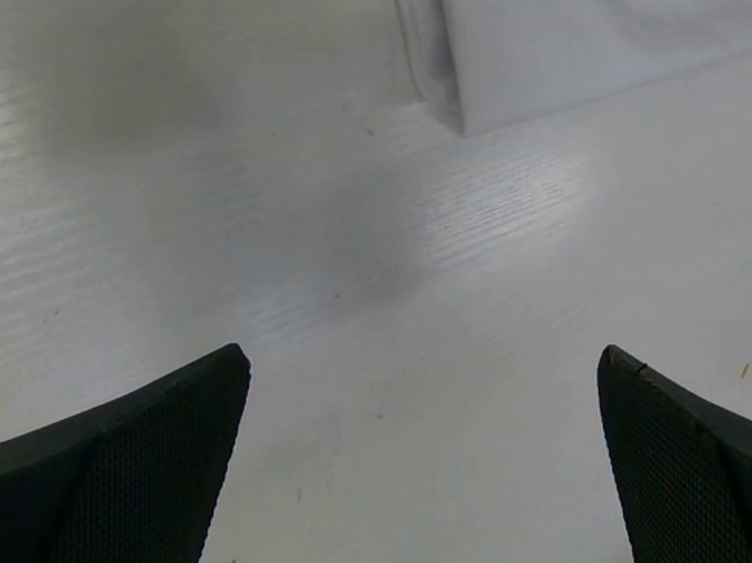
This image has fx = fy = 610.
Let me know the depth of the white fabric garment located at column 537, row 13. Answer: It's 22.9 centimeters away.
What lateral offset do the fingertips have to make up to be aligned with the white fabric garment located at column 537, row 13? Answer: 4.1 centimeters to the right, roughly.
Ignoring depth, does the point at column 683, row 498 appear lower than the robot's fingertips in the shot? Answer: Yes.
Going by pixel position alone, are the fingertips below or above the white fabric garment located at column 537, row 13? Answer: In the picture, the fingertips are below the white fabric garment located at column 537, row 13.
